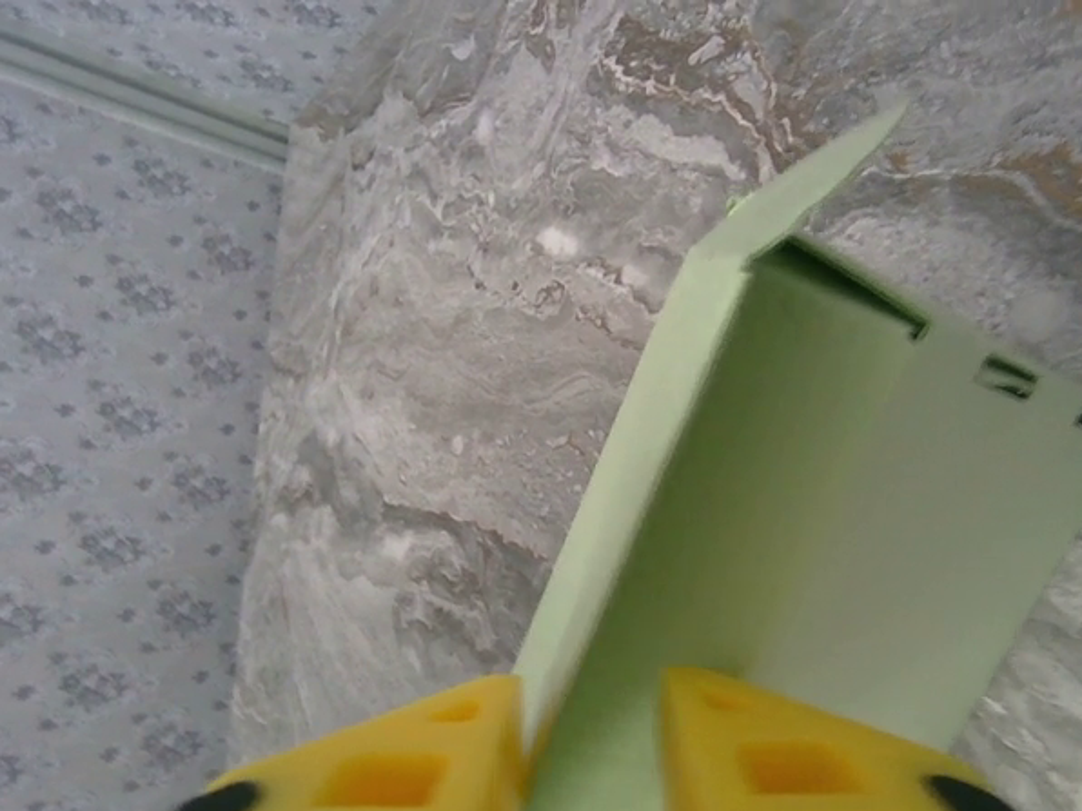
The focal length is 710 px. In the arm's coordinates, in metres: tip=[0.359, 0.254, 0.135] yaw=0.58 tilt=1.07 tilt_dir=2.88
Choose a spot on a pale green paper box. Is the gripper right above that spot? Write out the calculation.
Pale green paper box: pixel (817, 508)
Going straight down, the gripper lands at: (591, 704)
Gap right in the picture: about 0.022 m
Gap up in the picture: about 0.025 m
Picture right, in the arm's axes = (cos(yaw), sin(yaw)) = (cos(0.58), sin(0.58)) = (0.836, 0.548)
Picture up, in the arm's axes = (-sin(yaw), cos(yaw)) = (-0.548, 0.836)
Move = gap right * picture right + gap up * picture up = 0.022 * (0.836, 0.548) + 0.025 * (-0.548, 0.836) = (0.005, 0.033) m
Target = tip + move = (0.359, 0.254) + (0.005, 0.033) = (0.364, 0.287) m
Length of the move = sqrt(0.005^2 + 0.033^2) = 0.033 m
Lined up (within 0.02 m)? 0.033 >= 0.02, so no
